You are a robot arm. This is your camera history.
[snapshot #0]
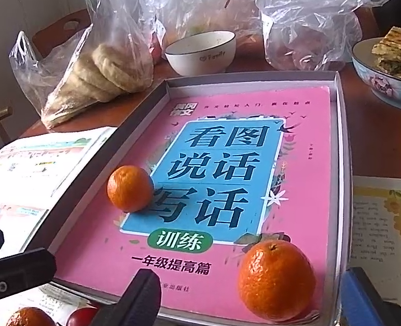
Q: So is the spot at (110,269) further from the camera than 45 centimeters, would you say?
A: No
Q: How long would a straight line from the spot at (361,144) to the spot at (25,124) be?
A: 122.9 centimeters
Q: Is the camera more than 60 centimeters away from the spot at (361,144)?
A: No
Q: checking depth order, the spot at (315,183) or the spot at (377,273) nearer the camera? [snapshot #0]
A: The spot at (377,273)
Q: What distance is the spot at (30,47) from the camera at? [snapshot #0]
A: 47.2 centimeters
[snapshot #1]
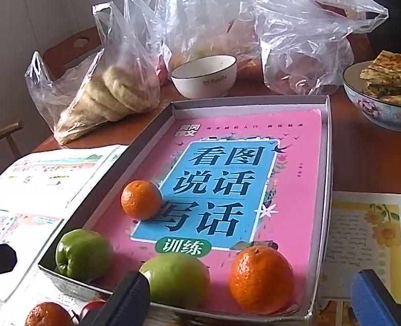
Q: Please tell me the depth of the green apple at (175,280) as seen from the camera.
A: 19.1 centimeters
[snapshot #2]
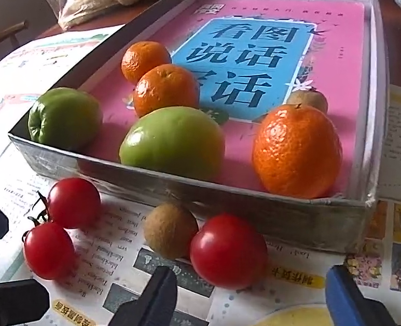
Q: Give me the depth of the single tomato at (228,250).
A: 12.0 centimeters
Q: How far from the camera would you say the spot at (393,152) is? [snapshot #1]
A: 31.1 centimeters
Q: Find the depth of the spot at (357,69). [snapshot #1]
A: 41.8 centimeters
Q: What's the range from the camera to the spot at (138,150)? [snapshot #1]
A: 39.0 centimeters
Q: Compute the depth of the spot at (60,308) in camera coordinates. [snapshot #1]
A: 21.5 centimeters
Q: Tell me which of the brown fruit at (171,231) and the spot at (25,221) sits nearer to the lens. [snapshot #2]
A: The brown fruit at (171,231)
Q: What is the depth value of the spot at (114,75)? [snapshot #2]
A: 27.2 centimeters
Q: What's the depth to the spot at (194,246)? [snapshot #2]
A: 12.7 centimeters
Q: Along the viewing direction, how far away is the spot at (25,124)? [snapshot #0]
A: 114.4 centimeters
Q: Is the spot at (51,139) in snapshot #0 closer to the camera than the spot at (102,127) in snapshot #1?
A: Yes
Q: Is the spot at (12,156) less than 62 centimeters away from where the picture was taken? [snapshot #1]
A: No
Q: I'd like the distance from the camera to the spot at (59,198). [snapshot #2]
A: 16.1 centimeters
